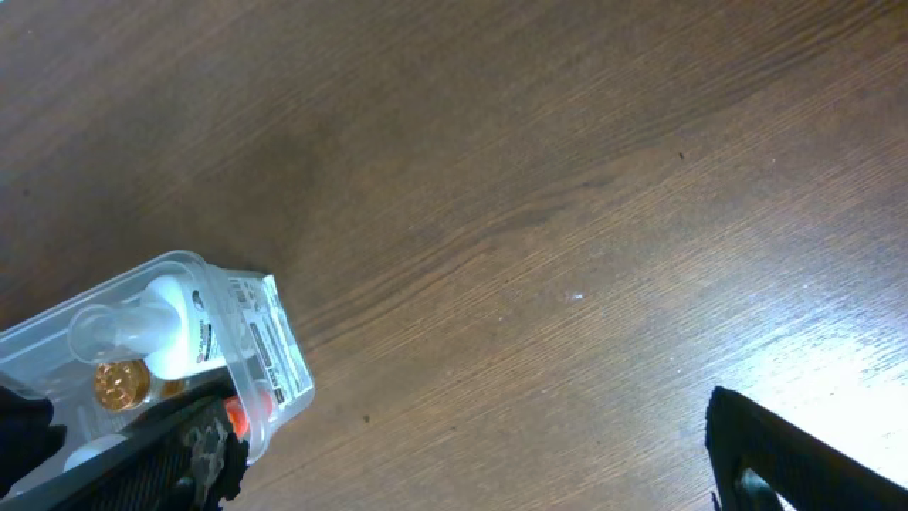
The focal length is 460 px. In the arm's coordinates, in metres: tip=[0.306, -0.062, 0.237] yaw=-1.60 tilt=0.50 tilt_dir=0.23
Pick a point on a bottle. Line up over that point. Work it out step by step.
Bottle: at (156, 328)
Spot straight below the gripper: (497, 320)
Gap right in the image ~ -0.185 m
Gap up in the image ~ 0.002 m
Image right, in the arm's axes = (cos(yaw), sin(yaw)) = (cos(-1.60), sin(-1.60)) = (-0.029, -1.000)
Image up, in the arm's axes = (-sin(yaw), cos(yaw)) = (1.000, -0.029)
Move = gap right * image right + gap up * image up = -0.185 * (-0.029, -1.000) + 0.002 * (1.000, -0.029) = (0.007, 0.185) m
Goal = tip + move = (0.306, -0.062) + (0.007, 0.185) = (0.313, 0.123) m
Distance to move = sqrt(0.007**2 + 0.185**2) = 0.185 m
Lined up before moving (within 0.02 m)? 0.185 >= 0.02, so no
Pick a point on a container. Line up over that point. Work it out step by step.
Container: at (270, 376)
Spot straight below the gripper: (497, 320)
Gap right in the image ~ -0.141 m
Gap up in the image ~ -0.032 m
Image right, in the arm's axes = (cos(yaw), sin(yaw)) = (cos(-1.60), sin(-1.60)) = (-0.029, -1.000)
Image up, in the arm's axes = (-sin(yaw), cos(yaw)) = (1.000, -0.029)
Move = gap right * image right + gap up * image up = -0.141 * (-0.029, -1.000) + (-0.032) * (1.000, -0.029) = (-0.028, 0.142) m
Goal = tip + move = (0.306, -0.062) + (-0.028, 0.142) = (0.278, 0.080) m
Distance to move = sqrt((-0.028)**2 + 0.142**2) = 0.145 m
Lined up before moving (within 0.02 m)? 0.145 >= 0.02, so no
